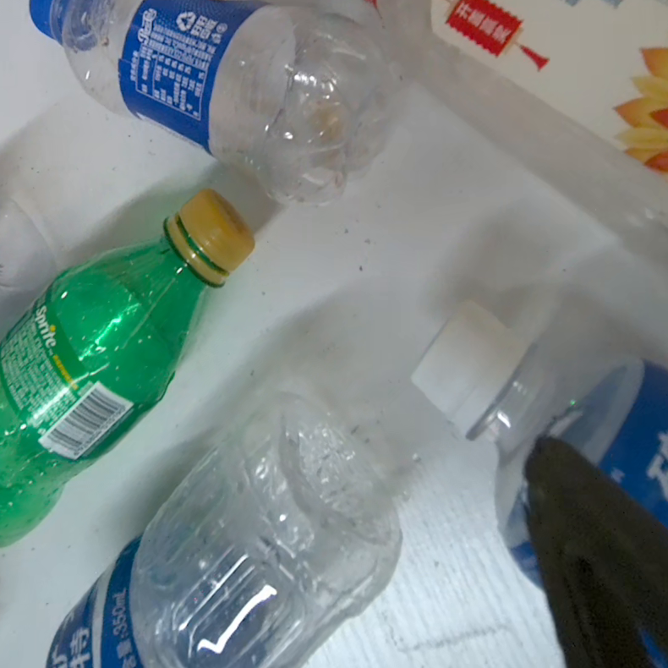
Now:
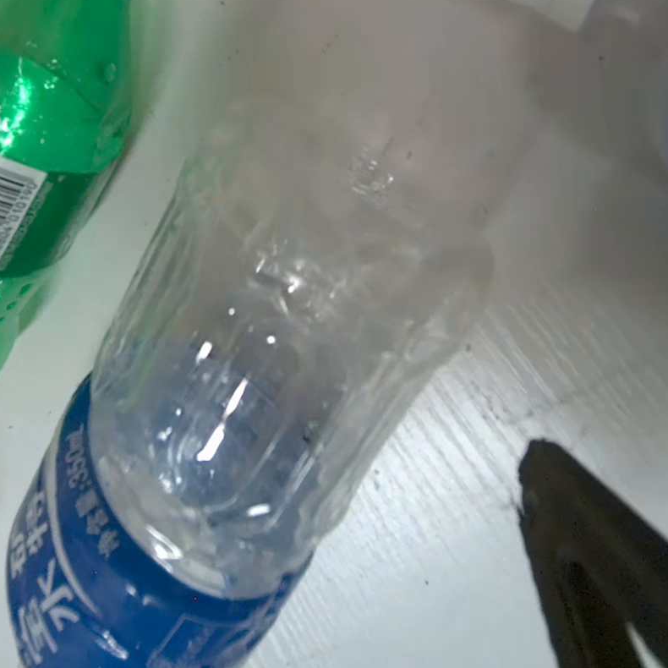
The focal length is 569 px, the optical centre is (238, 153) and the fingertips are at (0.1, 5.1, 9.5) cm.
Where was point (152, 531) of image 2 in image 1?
out of view
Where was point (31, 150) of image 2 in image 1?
[129, 387]
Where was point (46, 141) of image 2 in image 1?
[139, 383]
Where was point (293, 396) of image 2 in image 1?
[268, 618]
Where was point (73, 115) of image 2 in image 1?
[156, 365]
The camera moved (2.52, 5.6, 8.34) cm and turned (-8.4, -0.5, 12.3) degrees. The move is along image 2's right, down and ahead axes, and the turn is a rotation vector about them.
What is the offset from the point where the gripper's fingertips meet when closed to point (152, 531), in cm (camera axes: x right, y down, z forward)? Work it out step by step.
Match in image 1: out of view, so can't triangulate
Estimated depth ≈ 10.8 cm
Right of the camera ≈ -1.6 cm
Down from the camera ≈ 6.7 cm
Offset = (right, down, depth) − fingertips = (-1.6, 6.7, 10.8) − (0.1, 5.1, 9.5) = (-1.7, 1.6, 1.3) cm
Is that point where the fingertips would close? no
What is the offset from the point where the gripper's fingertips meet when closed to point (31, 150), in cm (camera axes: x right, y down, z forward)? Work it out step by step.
Match in image 1: (129, 387)
Lens distortion: small, but non-square pixels can throw off triangulation
Estimated depth ≈ 13.4 cm
Right of the camera = (x − centre x) × depth / focal length = (31 − 238) × 13.4 / 569 = -4.9 cm
Down from the camera = (y − centre y) × depth / focal length = (150 − 153) × 13.4 / 569 = -0.1 cm
Offset = (right, down, depth) − fingertips = (-4.9, -0.1, 13.4) − (0.1, 5.1, 9.5) = (-5.0, -5.2, 3.9) cm
Is that point where the fingertips would close? no
